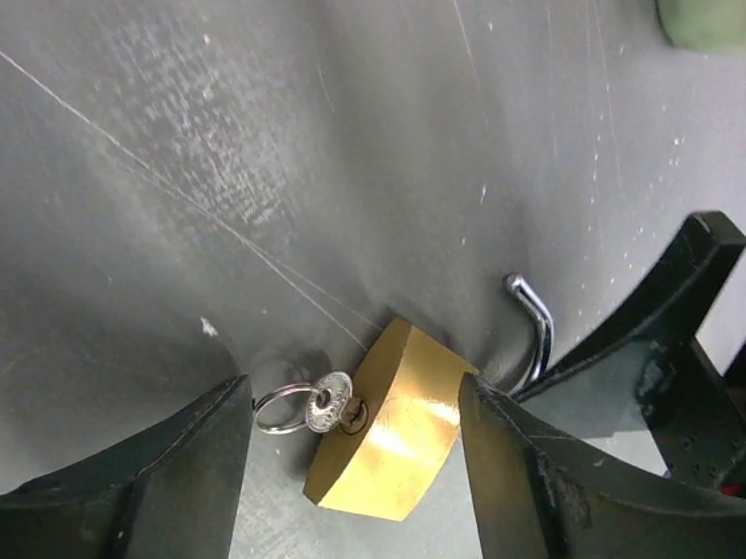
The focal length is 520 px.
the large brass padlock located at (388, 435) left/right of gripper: Right.
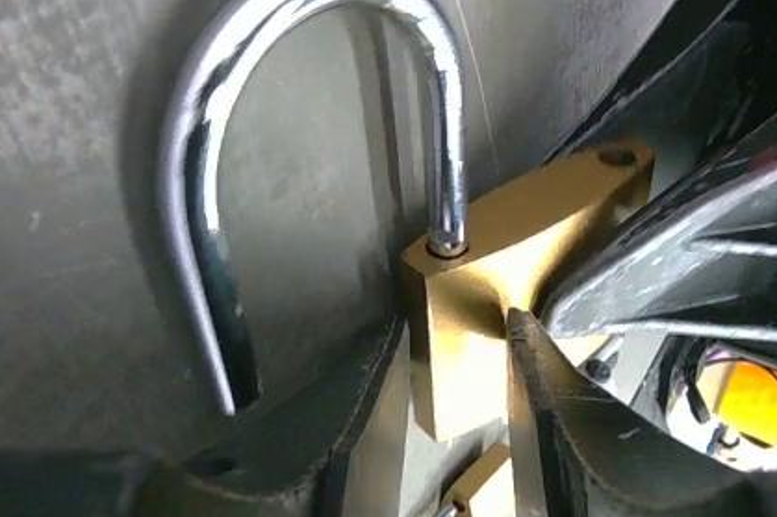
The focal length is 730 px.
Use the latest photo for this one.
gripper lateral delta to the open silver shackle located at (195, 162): Left 3.2 cm.
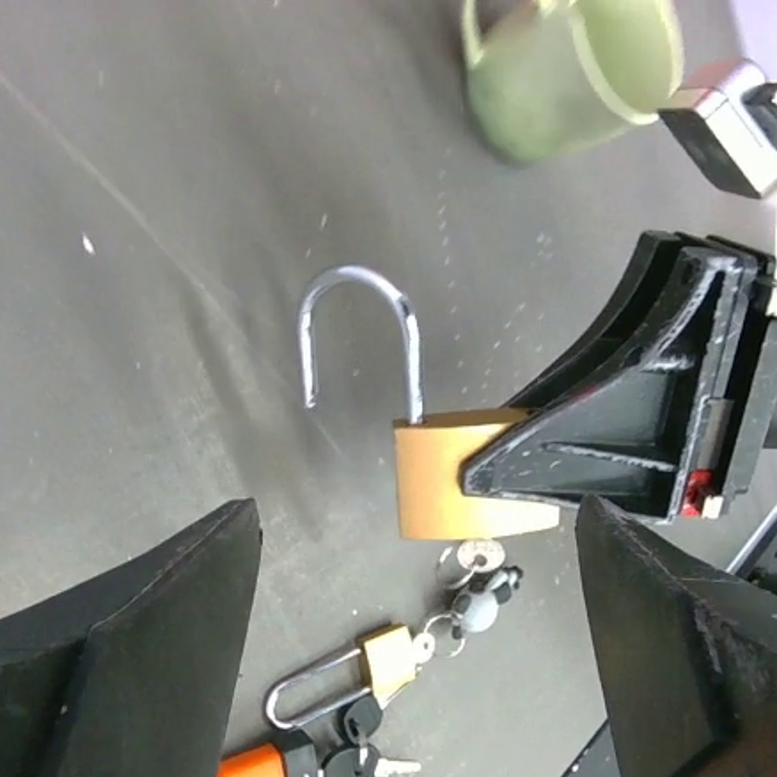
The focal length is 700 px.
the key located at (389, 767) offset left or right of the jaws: Left 1.3 cm.
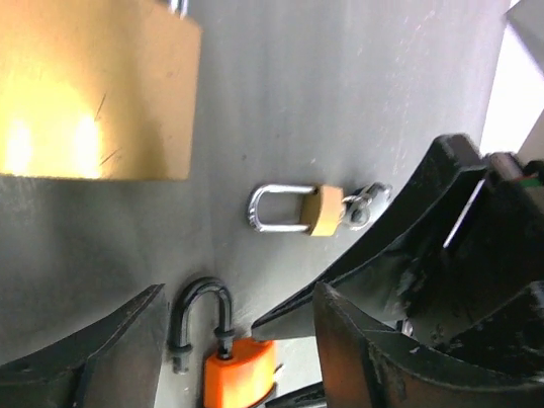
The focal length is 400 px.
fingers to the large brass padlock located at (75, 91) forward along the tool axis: 0.8 cm.
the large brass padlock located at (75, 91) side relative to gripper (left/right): Left.
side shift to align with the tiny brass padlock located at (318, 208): Right 4.5 cm.
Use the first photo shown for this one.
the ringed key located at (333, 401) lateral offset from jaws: Left 0.6 cm.
